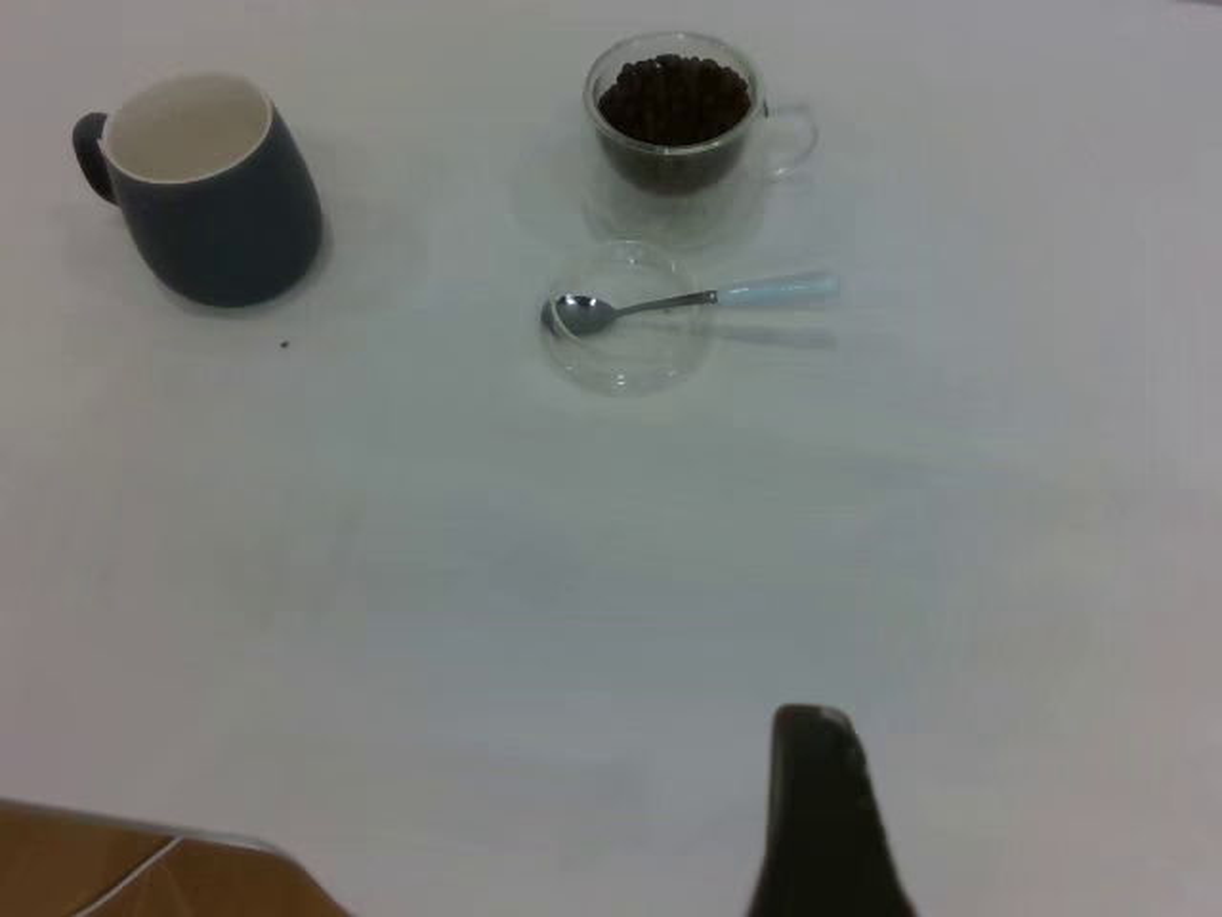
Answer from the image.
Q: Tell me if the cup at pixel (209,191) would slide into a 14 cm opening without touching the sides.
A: yes
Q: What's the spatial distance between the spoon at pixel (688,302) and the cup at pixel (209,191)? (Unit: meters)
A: Around 0.237 m.
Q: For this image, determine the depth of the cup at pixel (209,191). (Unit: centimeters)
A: Estimated at 53.3 cm.
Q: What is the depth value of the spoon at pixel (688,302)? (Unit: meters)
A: Looks like 0.599 m.
